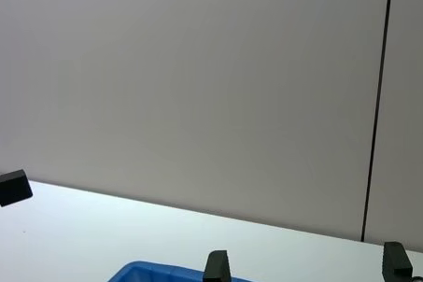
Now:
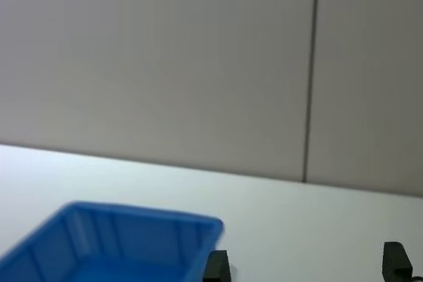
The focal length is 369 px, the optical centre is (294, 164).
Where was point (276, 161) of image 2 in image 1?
[334, 218]
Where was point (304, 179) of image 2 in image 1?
[363, 239]
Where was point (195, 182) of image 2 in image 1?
[250, 237]
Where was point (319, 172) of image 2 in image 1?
[379, 232]
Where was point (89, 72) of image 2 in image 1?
[154, 123]
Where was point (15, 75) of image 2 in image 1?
[88, 124]
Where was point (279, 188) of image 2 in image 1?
[337, 247]
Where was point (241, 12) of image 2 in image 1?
[305, 70]
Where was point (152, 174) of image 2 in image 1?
[208, 225]
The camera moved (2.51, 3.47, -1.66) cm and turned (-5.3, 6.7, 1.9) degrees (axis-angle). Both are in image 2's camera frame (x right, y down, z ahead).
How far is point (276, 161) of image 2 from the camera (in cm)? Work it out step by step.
Same point in image 1: (334, 218)
Lens distortion: small
Without the rotation = (334, 218) rotated by (5.3, -6.7, -1.9) degrees = (292, 183)
Disparity in y = 183 − 161 = 22 px
Pixels from centre = 183 − 164 = 19 px
Depth = (focal length × move down − pixels from centre × move ahead) ÷ disparity = (369 × 3.47 − 19 × (-1.66)) ÷ 22 = (1280.43 − (-31.54)) ÷ 22 = 1311.97 ÷ 22 = 59.6 cm
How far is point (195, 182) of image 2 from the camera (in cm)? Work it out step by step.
Same point in image 1: (250, 237)
Lens distortion: small
Without the rotation = (250, 237) rotated by (5.3, -6.7, -1.9) degrees = (208, 205)
Disparity in y = 205 − 182 = 23 px
Pixels from centre = 205 − 164 = 41 px
Depth = (focal length × move down − pixels from centre × move ahead) ÷ disparity = (369 × 3.47 − 41 × (-1.66)) ÷ 23 = (1280.43 − (-68.06)) ÷ 23 = 1348.49 ÷ 23 = 58.6 cm
